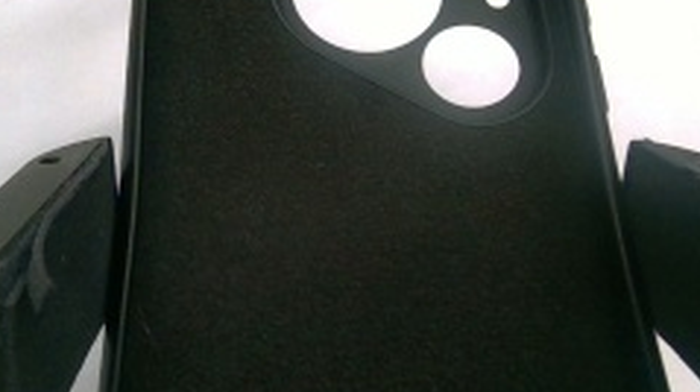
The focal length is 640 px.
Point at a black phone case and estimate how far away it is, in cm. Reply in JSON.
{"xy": [382, 352], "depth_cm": 8.0}
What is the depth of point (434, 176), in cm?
9.0
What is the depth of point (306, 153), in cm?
9.2
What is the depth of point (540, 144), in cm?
9.2
